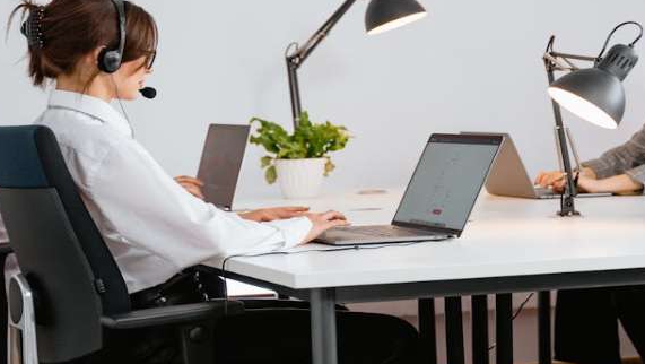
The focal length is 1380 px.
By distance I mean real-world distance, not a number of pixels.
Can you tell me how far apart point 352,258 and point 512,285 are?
0.28m

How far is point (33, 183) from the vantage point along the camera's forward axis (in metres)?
2.39

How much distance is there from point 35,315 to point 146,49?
0.55m

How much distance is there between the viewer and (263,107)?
187 inches

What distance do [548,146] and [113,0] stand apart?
2.68 m

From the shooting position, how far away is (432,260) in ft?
7.46

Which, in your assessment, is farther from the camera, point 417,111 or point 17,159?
point 417,111

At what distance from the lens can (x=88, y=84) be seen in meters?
2.64

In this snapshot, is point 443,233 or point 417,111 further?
point 417,111

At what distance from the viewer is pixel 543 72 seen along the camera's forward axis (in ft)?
16.3

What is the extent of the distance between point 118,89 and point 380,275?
0.76 metres

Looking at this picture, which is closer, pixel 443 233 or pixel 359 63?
pixel 443 233

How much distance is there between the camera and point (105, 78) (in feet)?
8.68

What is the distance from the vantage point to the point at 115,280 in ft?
7.91

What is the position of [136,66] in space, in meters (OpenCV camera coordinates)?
(-0.35, -0.22, 2.69)

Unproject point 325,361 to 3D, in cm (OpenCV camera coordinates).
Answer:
(1, 29, 221)

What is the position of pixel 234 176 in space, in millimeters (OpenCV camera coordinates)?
(-237, -14, 3782)

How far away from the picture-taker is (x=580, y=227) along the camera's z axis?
2.86 meters

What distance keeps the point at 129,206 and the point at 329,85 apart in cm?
241

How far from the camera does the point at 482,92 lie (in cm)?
494

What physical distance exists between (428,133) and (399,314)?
0.65 metres
